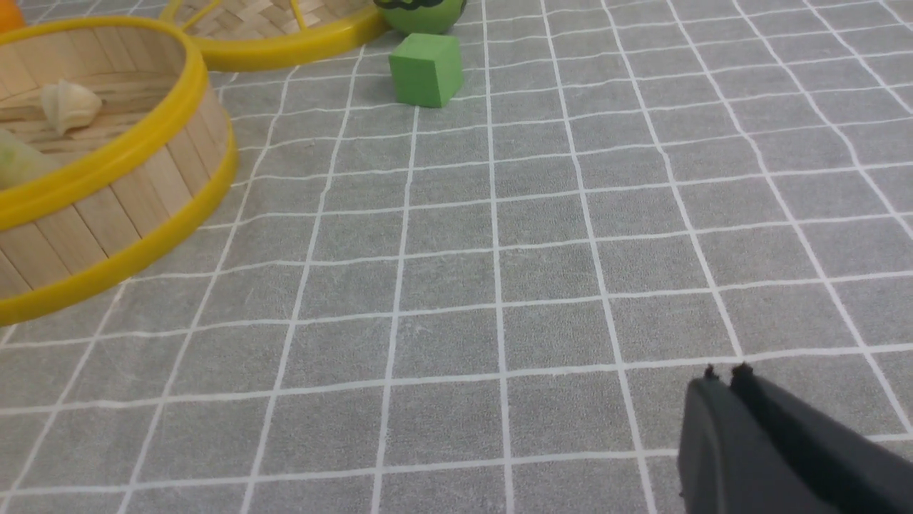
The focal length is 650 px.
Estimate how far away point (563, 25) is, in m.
0.518
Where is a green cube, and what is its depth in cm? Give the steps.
Position in the image: (426, 61)
Edge pixels: (422, 34), (429, 106)
Span in pixels = √((429 - 422)² + (106 - 34)²) = 72 px
Physical span ≈ 5.0 cm
Distance = focal length × physical span / span in pixels = 650 × 5.0 / 72 = 45.1 cm
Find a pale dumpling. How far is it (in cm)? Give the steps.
Position in the image: (71, 104)
Edge pixels: (60, 79), (82, 126)
Span in pixels = √((82 - 60)² + (126 - 79)²) = 52 px
Physical span ≈ 3.2 cm
Distance = focal length × physical span / span in pixels = 650 × 3.2 / 52 = 40.0 cm
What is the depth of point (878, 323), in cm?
27.4
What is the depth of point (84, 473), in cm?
26.3
